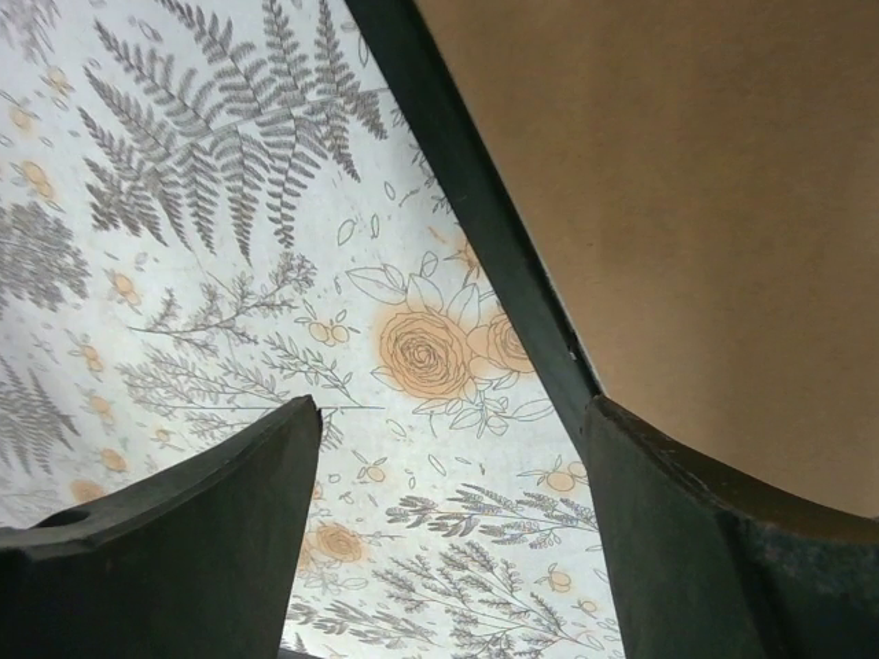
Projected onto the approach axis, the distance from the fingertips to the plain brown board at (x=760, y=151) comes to 6 cm.
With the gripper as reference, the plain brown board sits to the right.
